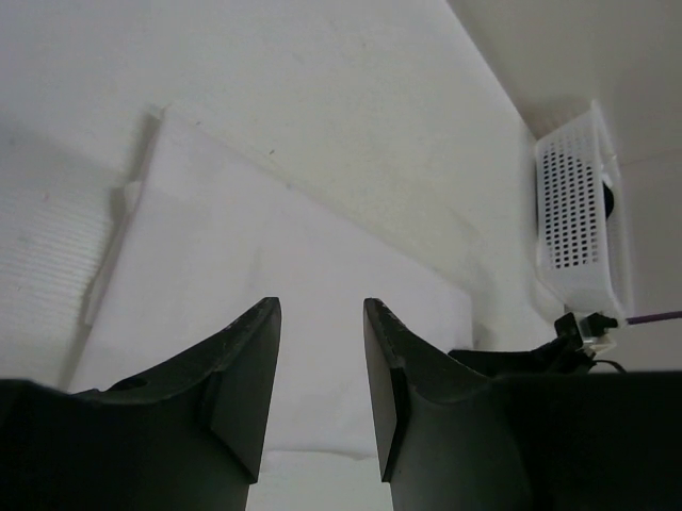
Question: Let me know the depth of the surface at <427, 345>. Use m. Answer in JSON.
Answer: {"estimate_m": 0.098}

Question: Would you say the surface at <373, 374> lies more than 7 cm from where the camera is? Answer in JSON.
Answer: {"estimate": true}

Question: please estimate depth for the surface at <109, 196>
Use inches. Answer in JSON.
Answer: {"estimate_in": 8.0}

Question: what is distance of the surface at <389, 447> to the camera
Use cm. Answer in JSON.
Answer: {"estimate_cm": 8.3}

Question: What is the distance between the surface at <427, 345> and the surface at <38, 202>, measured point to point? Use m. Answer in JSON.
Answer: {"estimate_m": 0.178}

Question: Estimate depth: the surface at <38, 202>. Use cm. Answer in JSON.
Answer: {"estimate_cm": 18.0}

